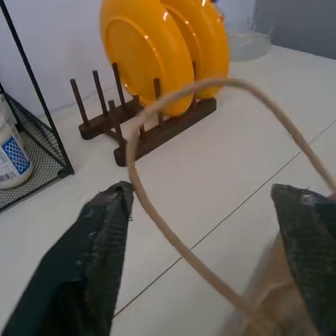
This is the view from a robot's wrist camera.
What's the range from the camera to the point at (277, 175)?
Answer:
13.4 in
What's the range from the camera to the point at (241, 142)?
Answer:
15.5 in
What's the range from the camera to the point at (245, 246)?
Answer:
10.5 in
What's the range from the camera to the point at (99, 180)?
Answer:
14.4 in
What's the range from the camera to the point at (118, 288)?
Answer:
3.3 in
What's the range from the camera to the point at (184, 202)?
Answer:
12.5 in
